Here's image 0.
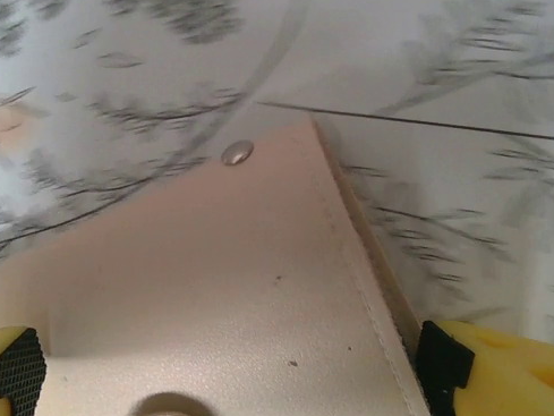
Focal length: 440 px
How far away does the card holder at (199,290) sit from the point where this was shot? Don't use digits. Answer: Nine centimetres.
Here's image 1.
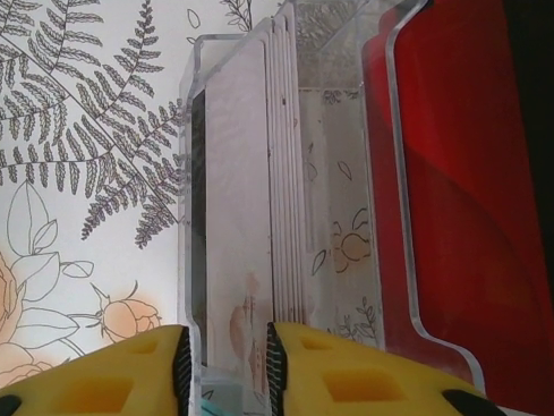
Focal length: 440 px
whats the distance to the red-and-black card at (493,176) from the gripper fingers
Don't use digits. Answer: Six centimetres.
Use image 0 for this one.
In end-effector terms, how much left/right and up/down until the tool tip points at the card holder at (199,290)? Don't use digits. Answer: One centimetre to the left and one centimetre up.
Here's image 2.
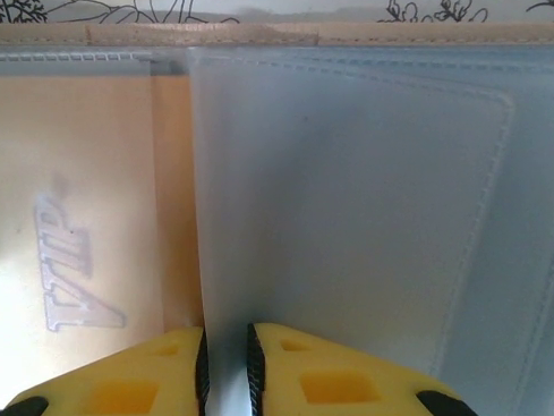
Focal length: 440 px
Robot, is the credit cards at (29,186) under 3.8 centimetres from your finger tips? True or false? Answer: False.
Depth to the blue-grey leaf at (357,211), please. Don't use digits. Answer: Eight centimetres.
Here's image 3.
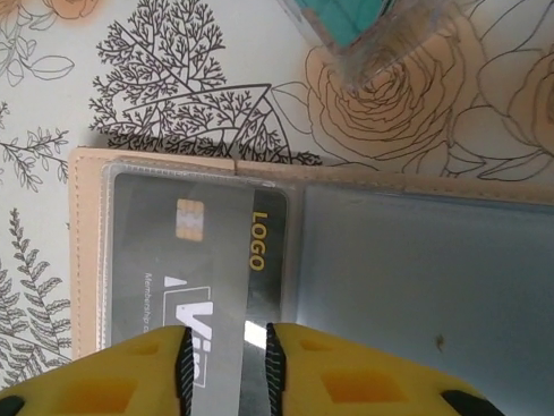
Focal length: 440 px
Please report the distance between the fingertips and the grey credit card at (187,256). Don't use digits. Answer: Three centimetres.
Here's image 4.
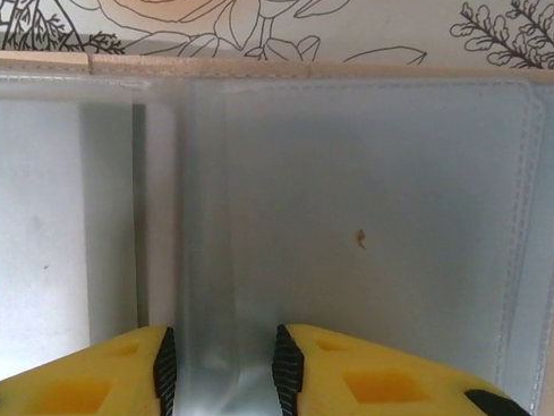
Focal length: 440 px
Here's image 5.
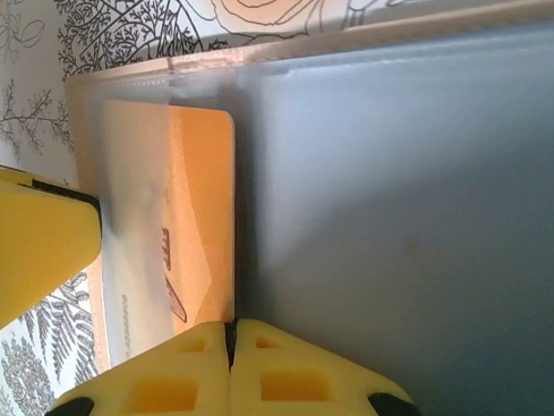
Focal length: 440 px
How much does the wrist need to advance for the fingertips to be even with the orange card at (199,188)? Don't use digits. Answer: Two centimetres.
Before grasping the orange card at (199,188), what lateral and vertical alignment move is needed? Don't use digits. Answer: One centimetre to the left and three centimetres up.
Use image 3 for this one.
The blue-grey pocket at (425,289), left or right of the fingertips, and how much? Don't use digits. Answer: Four centimetres to the right.
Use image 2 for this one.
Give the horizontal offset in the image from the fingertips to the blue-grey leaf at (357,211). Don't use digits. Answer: Two centimetres to the right.
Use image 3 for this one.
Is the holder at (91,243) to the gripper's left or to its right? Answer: Left.
